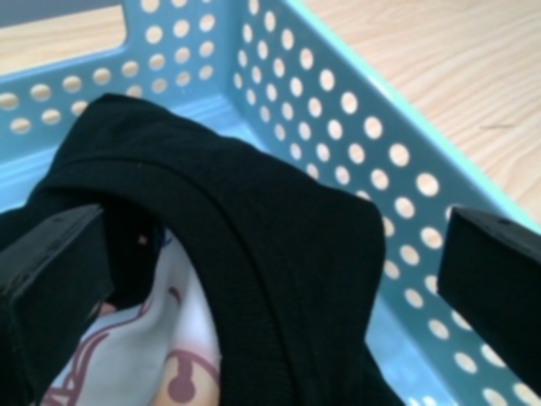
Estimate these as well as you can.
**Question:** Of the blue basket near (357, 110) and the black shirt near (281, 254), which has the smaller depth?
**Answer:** The black shirt

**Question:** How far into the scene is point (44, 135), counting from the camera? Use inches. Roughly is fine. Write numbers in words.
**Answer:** Seven inches

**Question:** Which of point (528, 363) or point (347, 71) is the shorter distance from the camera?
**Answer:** Point (528, 363)

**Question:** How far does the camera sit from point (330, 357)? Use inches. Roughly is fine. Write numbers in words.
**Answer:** Three inches

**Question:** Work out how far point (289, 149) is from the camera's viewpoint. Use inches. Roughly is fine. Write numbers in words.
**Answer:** Eight inches

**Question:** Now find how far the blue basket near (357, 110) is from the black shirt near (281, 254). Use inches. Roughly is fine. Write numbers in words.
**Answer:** Three inches

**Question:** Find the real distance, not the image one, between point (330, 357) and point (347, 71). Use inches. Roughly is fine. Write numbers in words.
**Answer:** Four inches

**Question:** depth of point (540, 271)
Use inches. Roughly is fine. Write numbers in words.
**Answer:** Three inches

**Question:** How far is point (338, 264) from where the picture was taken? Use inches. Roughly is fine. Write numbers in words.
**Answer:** Four inches

